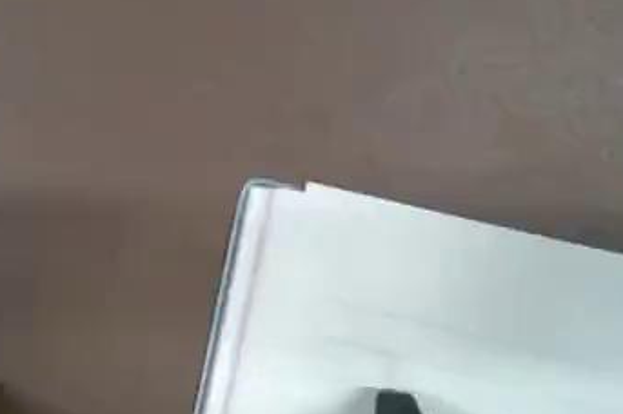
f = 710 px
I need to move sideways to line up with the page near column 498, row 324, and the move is 6.6 cm to the right.
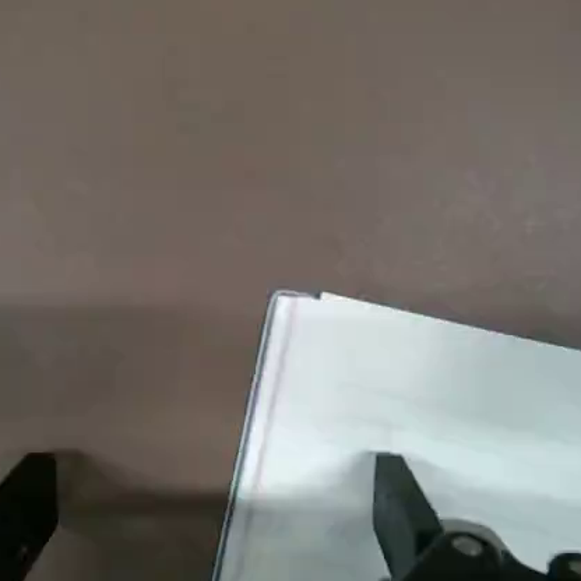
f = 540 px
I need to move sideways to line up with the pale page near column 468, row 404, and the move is 6.6 cm to the right.
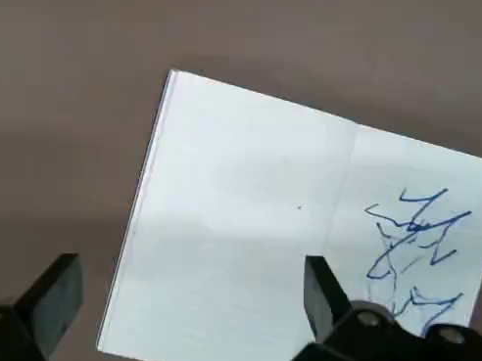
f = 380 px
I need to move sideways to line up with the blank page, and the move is 2.7 cm to the right.
